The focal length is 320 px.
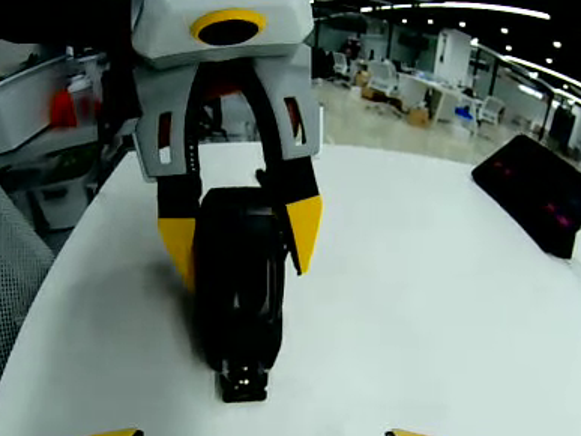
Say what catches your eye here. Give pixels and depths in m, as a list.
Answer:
- black tape measure [236, 287]: 0.144 m

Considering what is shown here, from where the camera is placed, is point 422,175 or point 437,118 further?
point 437,118

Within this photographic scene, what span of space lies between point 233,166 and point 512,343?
0.399 meters

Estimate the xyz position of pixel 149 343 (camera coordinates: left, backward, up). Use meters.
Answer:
(0.087, -0.171, -0.076)

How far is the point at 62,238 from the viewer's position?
1.224 m

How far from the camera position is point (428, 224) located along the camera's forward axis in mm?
317

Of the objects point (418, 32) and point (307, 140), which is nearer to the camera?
point (307, 140)

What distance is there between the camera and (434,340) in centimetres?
19.2

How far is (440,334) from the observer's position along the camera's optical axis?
0.196 metres

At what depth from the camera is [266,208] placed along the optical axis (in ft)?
0.490

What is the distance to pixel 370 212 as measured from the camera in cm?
32.3

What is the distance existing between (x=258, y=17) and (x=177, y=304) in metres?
0.180

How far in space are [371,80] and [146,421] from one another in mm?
4789

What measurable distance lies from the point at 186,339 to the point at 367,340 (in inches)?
4.52

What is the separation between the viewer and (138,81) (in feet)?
0.466

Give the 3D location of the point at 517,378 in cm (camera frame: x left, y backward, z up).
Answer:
(-16.9, -16.6, -10.4)

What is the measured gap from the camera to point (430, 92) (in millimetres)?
3683
